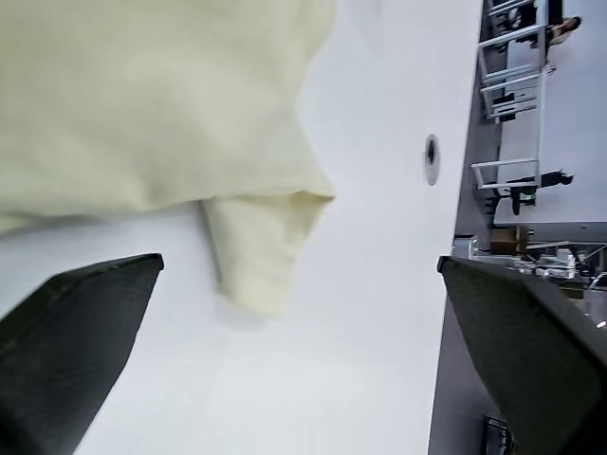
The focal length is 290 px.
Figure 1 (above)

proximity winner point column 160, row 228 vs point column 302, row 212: point column 160, row 228
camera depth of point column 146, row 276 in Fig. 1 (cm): 8.5
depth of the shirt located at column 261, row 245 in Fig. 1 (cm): 14.4
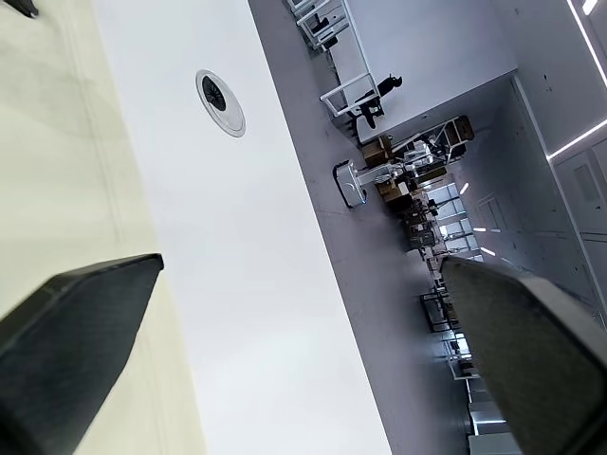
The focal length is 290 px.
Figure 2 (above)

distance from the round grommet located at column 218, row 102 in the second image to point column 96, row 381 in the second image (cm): 25.5
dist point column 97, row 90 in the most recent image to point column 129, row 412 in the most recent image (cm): 16.1
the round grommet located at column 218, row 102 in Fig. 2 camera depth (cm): 26.3
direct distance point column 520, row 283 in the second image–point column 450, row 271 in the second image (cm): 3.1
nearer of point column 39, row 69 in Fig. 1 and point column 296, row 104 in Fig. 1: point column 39, row 69 in Fig. 1
